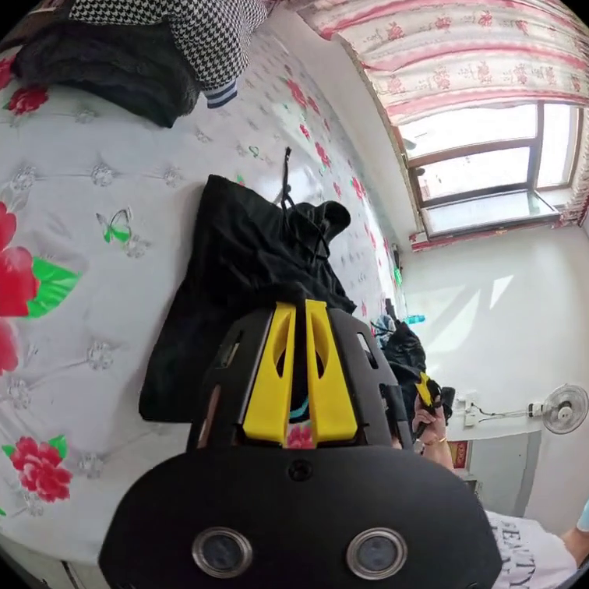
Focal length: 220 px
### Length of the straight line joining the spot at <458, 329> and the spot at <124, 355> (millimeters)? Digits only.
2683

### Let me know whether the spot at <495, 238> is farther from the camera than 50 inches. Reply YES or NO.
YES

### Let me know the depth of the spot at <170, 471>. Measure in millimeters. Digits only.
42

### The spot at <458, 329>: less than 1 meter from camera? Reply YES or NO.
NO

